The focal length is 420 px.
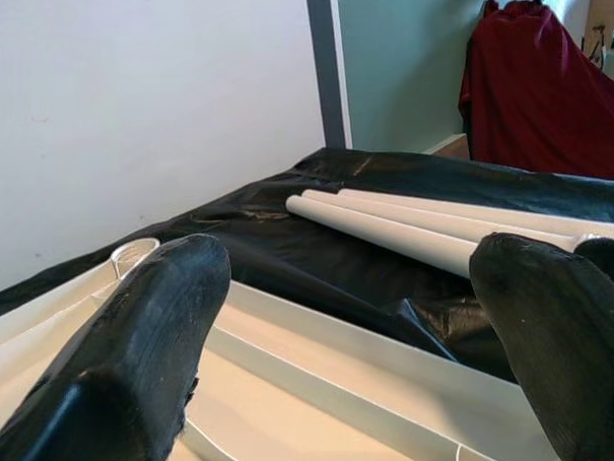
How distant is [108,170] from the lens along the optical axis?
628 mm

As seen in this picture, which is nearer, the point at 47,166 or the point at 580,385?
the point at 580,385

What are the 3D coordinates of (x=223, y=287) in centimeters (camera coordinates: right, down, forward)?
(-1.9, 1.3, 9.7)

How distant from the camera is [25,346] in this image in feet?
1.173

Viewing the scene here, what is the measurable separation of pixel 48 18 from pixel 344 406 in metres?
0.602

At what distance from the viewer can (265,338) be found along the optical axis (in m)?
0.316

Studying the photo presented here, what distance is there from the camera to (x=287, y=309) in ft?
1.096

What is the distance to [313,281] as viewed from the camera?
0.377 meters

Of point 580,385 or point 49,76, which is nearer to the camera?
point 580,385

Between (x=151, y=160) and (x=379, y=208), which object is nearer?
(x=379, y=208)

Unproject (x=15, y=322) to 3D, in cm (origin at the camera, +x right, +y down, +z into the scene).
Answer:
(-26.6, 8.4, 38.0)

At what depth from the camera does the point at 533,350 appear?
77mm

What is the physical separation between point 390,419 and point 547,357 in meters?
0.180

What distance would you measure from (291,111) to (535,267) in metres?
0.848

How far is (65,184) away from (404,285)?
1.630 ft

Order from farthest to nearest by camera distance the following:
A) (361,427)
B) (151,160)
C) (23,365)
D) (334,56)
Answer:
(334,56) → (151,160) → (23,365) → (361,427)

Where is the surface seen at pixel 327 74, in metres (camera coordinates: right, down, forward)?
(0.048, -0.350, 0.916)

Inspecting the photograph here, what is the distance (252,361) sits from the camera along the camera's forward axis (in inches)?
11.85

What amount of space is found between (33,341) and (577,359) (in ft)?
1.368

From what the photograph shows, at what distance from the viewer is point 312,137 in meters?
0.929

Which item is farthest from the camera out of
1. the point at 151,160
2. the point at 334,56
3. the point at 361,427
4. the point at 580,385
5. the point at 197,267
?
the point at 334,56

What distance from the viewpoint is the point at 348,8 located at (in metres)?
0.937

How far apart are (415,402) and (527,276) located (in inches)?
7.38
